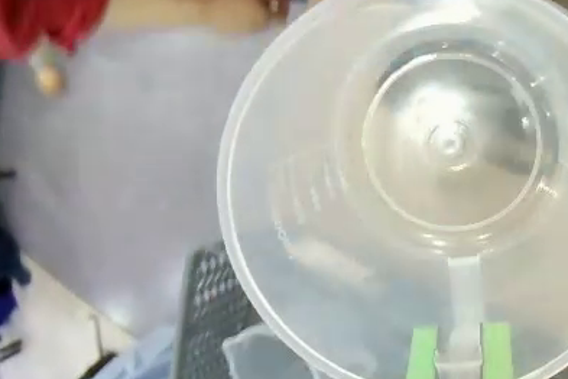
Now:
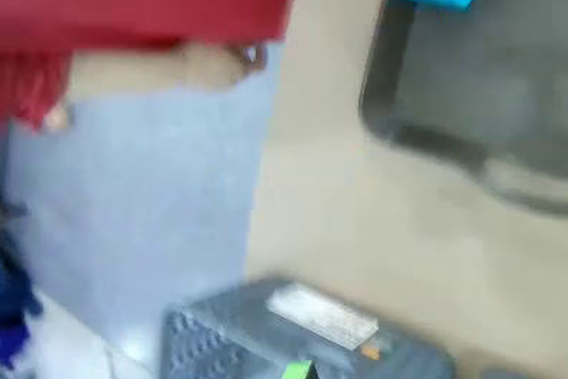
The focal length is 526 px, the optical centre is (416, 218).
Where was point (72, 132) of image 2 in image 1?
[65, 94]
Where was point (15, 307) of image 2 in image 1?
[2, 274]
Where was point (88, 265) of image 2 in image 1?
[77, 232]
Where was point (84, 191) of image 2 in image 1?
[74, 159]
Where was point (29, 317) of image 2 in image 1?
[16, 285]
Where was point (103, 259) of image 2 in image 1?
[92, 226]
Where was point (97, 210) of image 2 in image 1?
[86, 178]
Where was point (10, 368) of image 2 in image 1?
out of view
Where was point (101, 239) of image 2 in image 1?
[90, 206]
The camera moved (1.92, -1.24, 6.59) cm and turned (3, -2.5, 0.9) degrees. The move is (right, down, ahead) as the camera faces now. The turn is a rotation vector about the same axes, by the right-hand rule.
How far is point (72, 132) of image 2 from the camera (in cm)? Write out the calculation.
Same point in image 1: (65, 94)
Lens distortion: too large to triangulate
Depth by eye: about 182.1 cm
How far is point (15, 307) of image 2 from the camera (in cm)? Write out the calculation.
Same point in image 1: (2, 274)
Lens distortion: too large to triangulate
Depth by eye: about 211.3 cm
